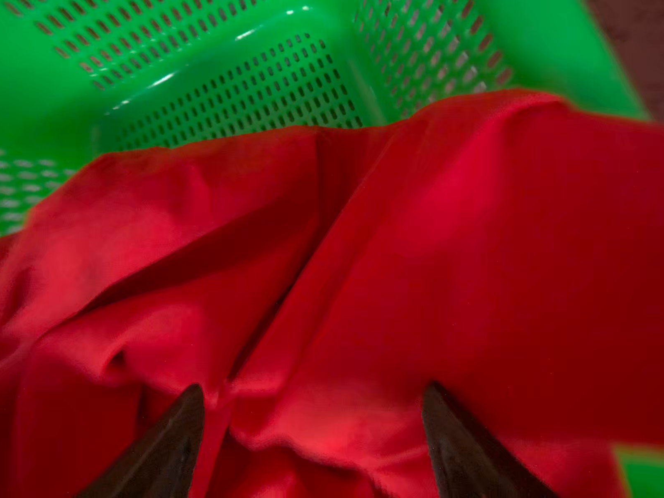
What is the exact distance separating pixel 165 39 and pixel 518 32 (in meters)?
0.19

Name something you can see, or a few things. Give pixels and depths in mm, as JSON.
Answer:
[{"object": "green basket", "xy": [218, 64], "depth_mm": 185}]

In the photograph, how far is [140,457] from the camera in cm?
6.4

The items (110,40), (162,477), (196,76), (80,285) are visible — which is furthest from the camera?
(196,76)

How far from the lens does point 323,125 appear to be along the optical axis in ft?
0.60

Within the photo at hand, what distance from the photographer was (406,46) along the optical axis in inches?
5.88

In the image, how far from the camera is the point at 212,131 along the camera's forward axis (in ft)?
0.61

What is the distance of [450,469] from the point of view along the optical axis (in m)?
0.08

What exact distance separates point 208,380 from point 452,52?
0.540 feet

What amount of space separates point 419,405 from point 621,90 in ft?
0.35

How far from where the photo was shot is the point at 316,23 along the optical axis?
0.610 ft

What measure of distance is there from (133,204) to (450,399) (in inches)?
4.84

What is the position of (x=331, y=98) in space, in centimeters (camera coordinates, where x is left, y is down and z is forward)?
(0.1, -9.4, 18.4)

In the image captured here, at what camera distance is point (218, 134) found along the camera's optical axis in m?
0.18

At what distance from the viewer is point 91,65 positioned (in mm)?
159

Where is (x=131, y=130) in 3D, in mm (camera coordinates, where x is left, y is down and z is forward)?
(143, -79, 186)

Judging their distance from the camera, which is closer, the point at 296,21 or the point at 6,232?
the point at 6,232

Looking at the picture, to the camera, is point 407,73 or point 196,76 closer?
point 407,73
